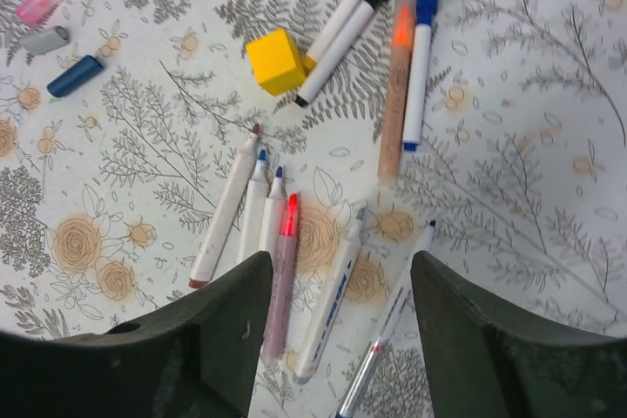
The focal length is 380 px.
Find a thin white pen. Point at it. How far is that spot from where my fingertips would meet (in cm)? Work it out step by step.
Where the fingertips would meet: at (340, 259), depth ~ 14.9 cm
Thin white pen: at (345, 259), depth ~ 22.0 cm
Ahead = object depth - fingertip depth = 22.0 - 14.9 = 7.1 cm
Right of the fingertips ~ 0.2 cm
Down from the fingertips ~ 0.8 cm
Total distance = sqrt(ahead**2 + right**2 + down**2) = sqrt(7.1**2 + 0.2**2 + 0.8**2) = 7.1 cm
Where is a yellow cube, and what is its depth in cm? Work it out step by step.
Position in the image: (273, 52)
Opposite edges: (253, 71), (299, 53)
Apparent size = sqrt((299 - 253)**2 + (71 - 53)**2) = 49 px
Real size ~ 2.8 cm
Depth = focal length * real size / apparent size = 380 * 2.8 / 49 = 21.7 cm
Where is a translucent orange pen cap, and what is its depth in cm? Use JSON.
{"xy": [404, 19], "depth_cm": 21.6}
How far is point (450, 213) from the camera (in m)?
0.218
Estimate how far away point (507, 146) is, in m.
0.212
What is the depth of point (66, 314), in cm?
27.0
